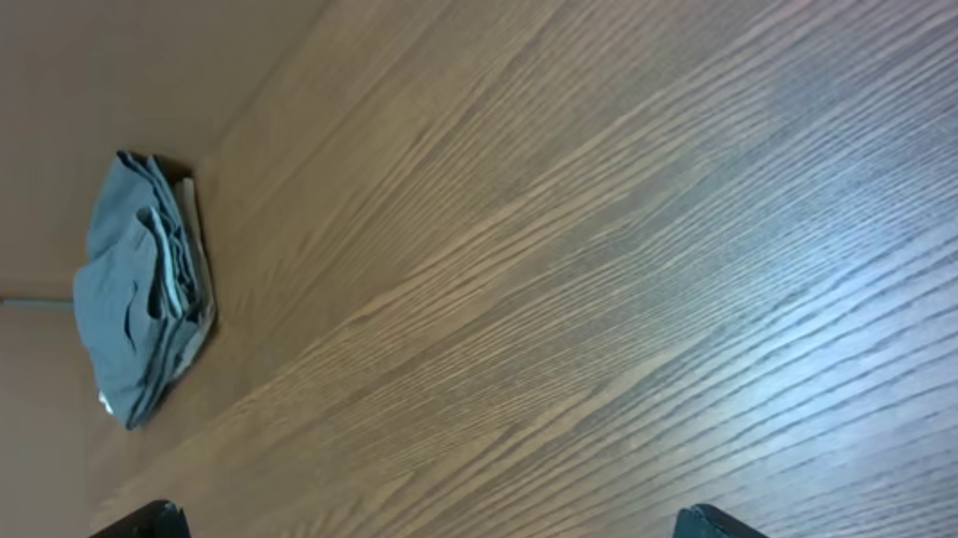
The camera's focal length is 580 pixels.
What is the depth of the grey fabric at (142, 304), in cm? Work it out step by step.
Actual size: about 31.5 cm
Opposite edges: (112, 163), (162, 395)
Apparent size = sqrt((162 - 112)^2 + (395 - 163)^2) = 237 px
Depth = focal length * actual size / apparent size = 580 * 31.5 / 237 = 77.1 cm
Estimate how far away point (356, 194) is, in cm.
58.9
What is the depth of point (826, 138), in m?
0.323
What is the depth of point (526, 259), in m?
0.445
